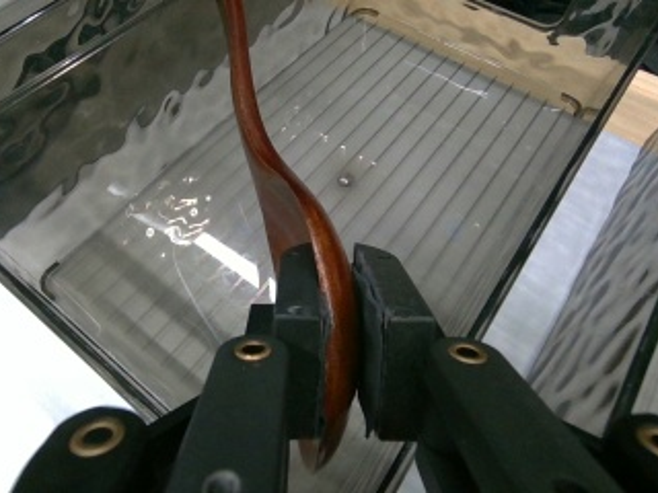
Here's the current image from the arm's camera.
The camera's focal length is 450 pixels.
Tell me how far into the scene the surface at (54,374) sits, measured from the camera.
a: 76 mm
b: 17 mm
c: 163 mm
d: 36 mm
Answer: c
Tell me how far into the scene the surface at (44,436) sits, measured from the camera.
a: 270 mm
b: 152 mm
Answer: b
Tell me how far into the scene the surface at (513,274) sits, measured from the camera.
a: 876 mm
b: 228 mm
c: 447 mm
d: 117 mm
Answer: d
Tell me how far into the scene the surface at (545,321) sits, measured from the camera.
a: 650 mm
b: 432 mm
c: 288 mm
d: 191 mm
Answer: d
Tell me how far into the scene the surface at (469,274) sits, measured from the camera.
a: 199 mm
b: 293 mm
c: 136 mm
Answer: a
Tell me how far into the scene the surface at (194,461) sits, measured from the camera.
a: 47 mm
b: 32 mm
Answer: a
